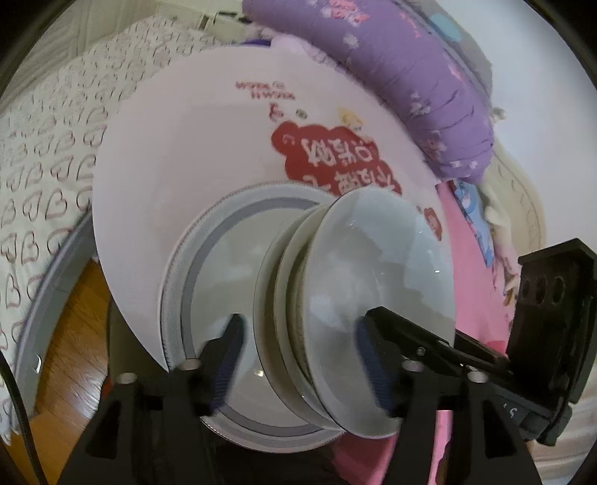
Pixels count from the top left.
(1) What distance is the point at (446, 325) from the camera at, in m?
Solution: 0.152 m
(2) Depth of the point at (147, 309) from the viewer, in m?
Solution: 0.162 m
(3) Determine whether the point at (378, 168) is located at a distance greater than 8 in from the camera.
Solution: yep
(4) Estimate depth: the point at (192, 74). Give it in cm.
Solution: 21.2 cm
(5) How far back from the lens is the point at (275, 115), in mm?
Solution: 262 mm
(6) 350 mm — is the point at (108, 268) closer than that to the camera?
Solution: yep
